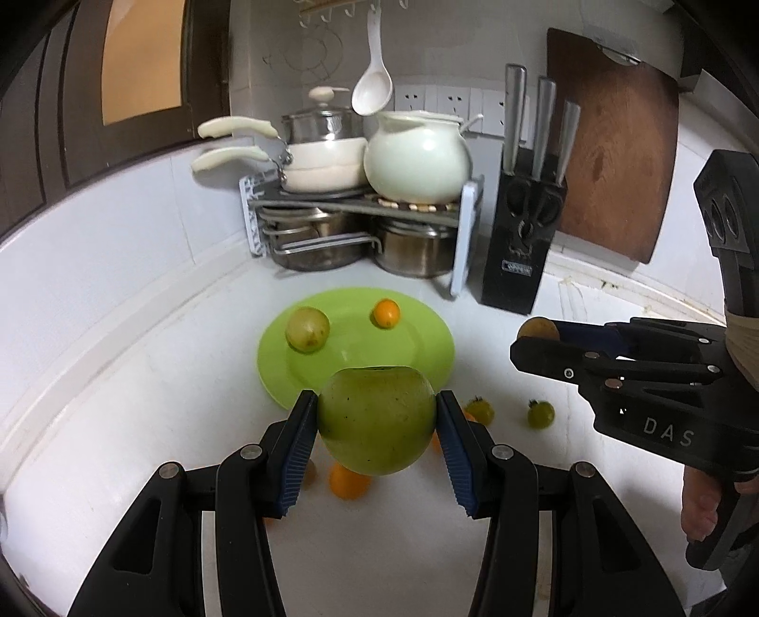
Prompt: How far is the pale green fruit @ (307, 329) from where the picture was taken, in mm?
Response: 305 mm

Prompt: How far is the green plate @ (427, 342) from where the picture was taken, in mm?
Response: 331 mm

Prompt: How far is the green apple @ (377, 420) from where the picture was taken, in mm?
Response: 97 mm

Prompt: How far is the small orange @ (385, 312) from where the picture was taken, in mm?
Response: 349 mm

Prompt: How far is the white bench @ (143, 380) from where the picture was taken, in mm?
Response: 285 mm

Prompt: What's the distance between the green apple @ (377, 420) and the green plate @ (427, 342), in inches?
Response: 9.5 in

